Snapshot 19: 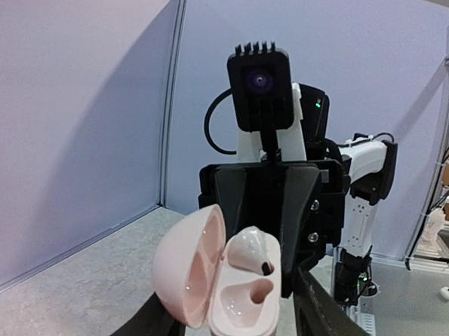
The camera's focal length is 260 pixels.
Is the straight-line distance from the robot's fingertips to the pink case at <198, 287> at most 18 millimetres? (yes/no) No
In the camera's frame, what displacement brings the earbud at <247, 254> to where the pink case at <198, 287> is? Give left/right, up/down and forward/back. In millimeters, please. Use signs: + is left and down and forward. [15, 6, -14]
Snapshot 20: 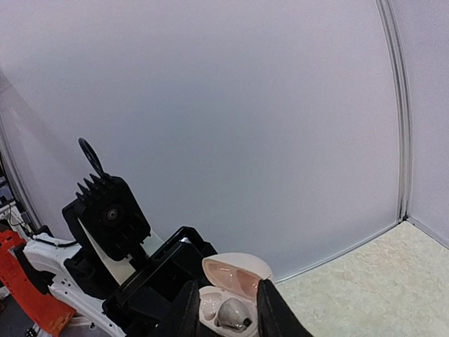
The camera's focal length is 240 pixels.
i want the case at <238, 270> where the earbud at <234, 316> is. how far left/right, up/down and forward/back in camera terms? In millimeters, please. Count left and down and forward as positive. [3, 16, -15]
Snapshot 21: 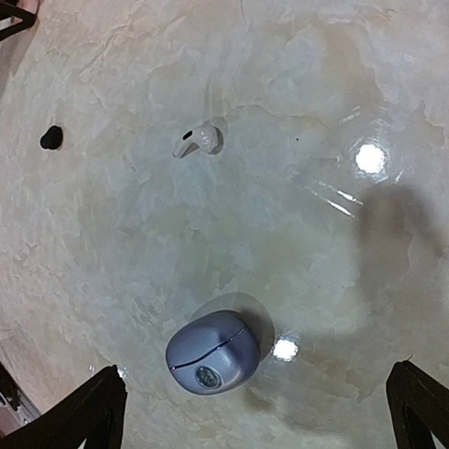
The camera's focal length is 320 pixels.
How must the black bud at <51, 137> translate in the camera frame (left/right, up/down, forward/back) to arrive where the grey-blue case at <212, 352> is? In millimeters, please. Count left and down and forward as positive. [-156, 148, -71]
